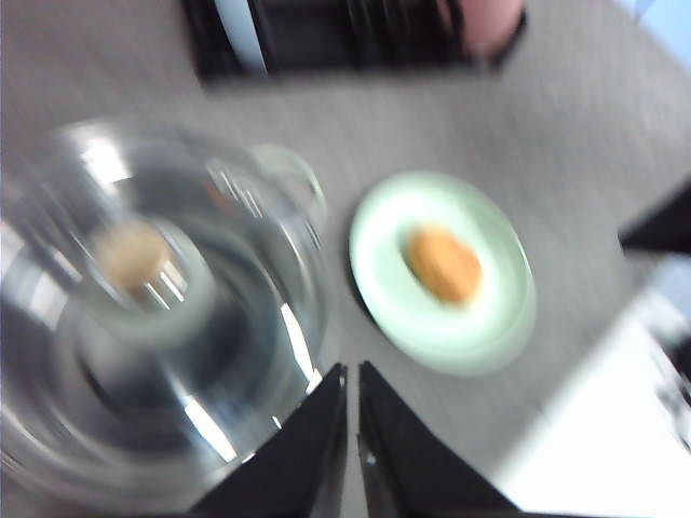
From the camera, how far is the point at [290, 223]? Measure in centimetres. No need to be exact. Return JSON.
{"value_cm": 38}
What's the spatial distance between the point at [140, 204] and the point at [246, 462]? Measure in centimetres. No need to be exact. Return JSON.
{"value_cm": 36}
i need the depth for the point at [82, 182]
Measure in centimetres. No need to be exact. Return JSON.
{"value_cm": 36}
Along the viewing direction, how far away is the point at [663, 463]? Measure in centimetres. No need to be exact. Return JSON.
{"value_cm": 51}
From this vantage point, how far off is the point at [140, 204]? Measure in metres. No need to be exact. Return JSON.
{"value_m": 0.40}
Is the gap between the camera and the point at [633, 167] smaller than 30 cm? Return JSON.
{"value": false}
